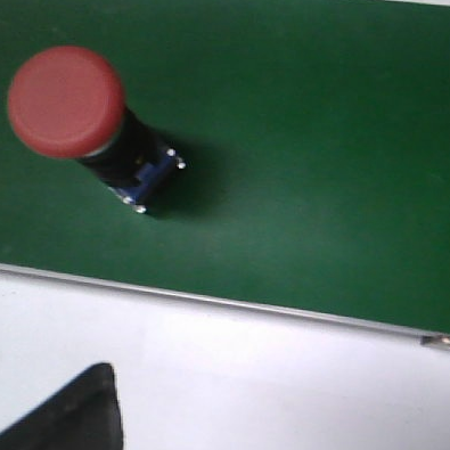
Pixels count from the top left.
open gripper how much for the red button at 66,105?
The red button at 66,105: about 0.036 meters.

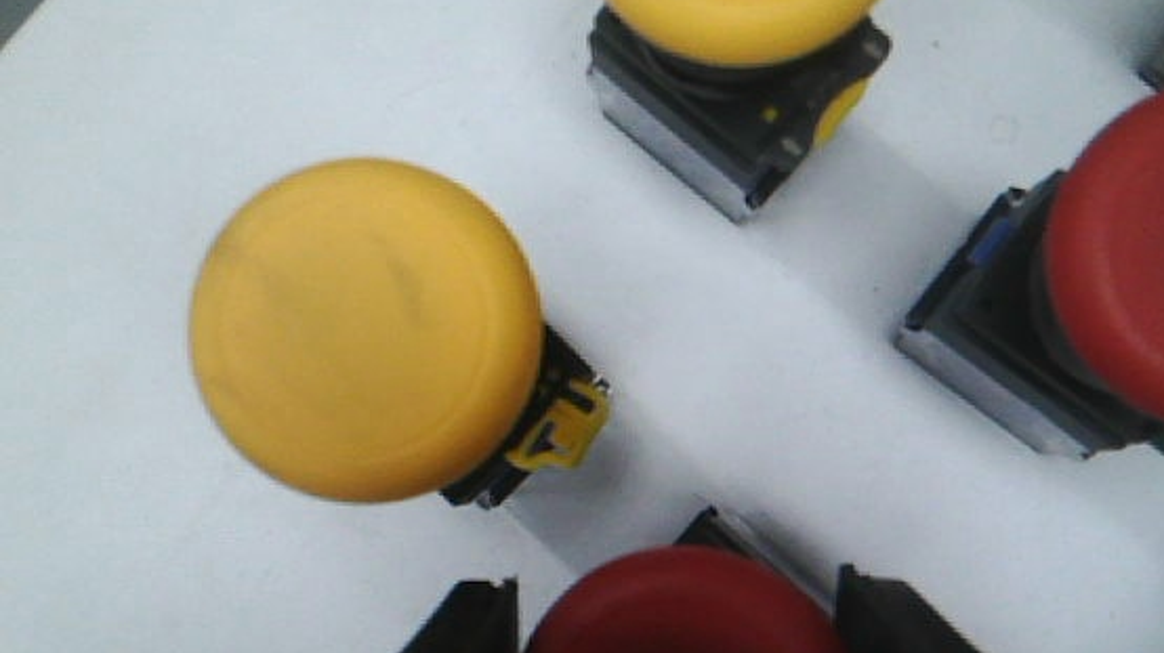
open gripper how much for the yellow button at 366,311?
The yellow button at 366,311: about 0.037 meters.

